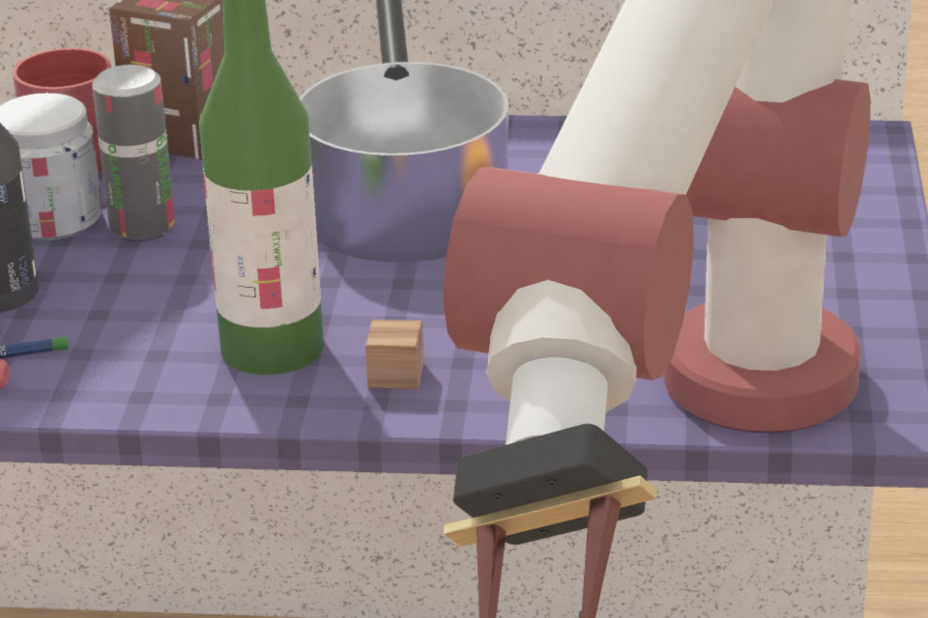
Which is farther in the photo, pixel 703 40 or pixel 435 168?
pixel 435 168

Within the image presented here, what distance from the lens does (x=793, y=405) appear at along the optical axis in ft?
5.133

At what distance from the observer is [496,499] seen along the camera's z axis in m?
1.198

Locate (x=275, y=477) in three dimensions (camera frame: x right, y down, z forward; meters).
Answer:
(-0.200, 0.179, 2.445)

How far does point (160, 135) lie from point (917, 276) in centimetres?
59.6

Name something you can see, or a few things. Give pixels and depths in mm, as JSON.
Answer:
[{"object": "jar", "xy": [55, 163], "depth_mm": 1806}, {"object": "can", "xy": [133, 152], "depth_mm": 1794}]

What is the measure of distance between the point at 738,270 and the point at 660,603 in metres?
0.996

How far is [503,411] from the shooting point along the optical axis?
5.285 ft

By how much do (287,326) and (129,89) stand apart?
10.15 inches

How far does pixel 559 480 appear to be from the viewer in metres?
1.174

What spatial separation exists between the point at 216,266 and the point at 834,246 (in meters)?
0.495

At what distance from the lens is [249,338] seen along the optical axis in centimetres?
164.8

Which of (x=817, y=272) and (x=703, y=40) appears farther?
(x=817, y=272)

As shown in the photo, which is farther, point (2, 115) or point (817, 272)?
point (2, 115)

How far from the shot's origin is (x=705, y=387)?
5.168 feet

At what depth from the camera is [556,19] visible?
214.9 centimetres

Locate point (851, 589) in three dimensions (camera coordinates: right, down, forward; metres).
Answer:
(0.413, 0.299, 2.454)

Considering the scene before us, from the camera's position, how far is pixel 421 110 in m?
1.910
